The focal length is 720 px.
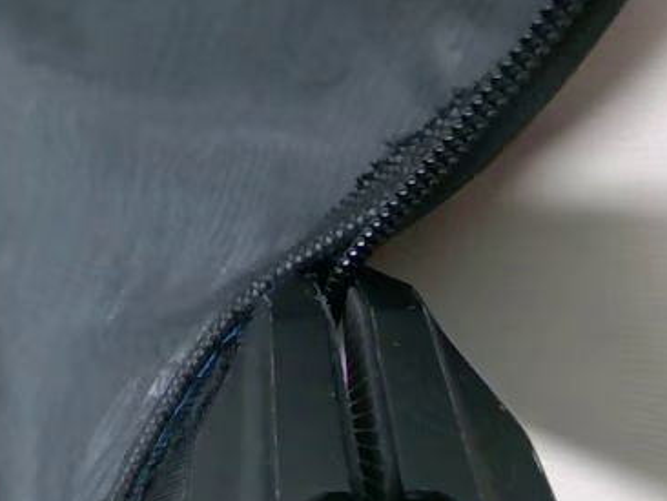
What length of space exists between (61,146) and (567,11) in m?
0.095

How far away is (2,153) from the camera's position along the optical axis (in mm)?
143

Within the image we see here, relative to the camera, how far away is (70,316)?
12.6 centimetres

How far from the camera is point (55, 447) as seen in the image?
12.0 cm

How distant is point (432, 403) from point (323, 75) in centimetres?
5.1

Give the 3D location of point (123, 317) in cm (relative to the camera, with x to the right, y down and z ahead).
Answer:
(-3.5, 1.1, 11.7)

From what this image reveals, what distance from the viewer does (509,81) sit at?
0.081 m

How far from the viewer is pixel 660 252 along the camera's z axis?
9.2 centimetres

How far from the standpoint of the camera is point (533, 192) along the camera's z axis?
0.323 ft

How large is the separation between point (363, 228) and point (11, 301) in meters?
0.084

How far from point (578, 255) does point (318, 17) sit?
48 mm

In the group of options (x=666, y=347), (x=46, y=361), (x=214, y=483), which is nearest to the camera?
(x=214, y=483)

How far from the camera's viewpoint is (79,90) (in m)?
0.130

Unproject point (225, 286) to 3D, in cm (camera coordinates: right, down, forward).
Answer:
(-1.6, 0.5, 10.4)

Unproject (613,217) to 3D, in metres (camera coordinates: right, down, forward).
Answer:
(0.035, -0.004, 0.094)

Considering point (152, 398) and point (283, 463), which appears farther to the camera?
point (152, 398)

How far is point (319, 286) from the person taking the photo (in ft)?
0.288

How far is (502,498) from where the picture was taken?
0.206 feet

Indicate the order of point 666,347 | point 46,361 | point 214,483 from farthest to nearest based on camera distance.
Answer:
point 46,361 > point 666,347 > point 214,483

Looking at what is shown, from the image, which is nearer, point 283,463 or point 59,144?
point 283,463

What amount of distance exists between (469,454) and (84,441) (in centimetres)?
7.3

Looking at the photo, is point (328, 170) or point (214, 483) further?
point (328, 170)
